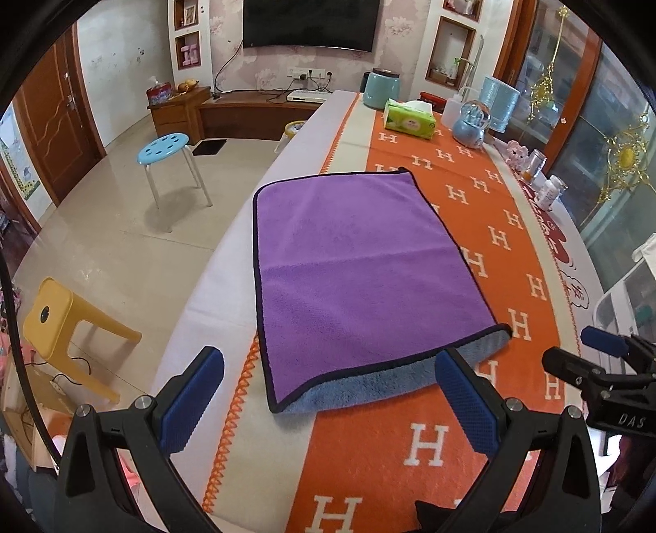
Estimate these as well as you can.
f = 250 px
Prompt: Tell me how far into the scene the orange H-patterned table runner at [431, 443] sits, measured from the camera.
Response: about 201 mm

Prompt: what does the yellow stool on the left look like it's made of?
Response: Plastic, by the look of it

Prompt: quick check: the surface at [370, 126] or the purple towel at [361, 279] closer to cam?
Response: the purple towel at [361, 279]

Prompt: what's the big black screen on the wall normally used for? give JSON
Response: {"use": "watching TV and videos"}

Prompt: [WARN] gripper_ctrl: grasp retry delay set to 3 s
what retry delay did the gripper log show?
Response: 3 s

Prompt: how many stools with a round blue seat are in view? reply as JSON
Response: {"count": 1}

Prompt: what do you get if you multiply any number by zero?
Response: Any number multiplied by zero gives zero.

